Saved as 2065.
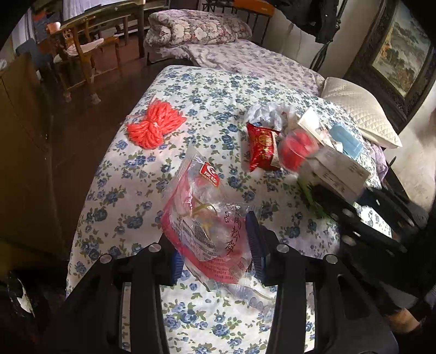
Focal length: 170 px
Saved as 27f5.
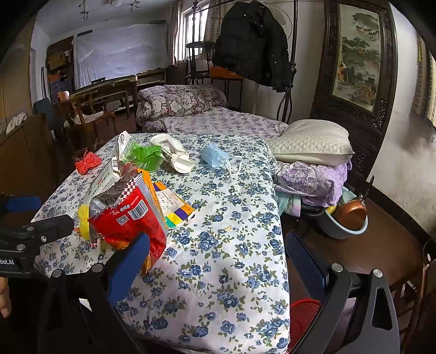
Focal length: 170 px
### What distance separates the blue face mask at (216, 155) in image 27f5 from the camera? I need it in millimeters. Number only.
312

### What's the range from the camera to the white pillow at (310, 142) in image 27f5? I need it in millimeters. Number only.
522

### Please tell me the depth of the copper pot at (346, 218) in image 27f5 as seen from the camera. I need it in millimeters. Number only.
670

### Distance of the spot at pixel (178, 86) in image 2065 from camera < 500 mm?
yes

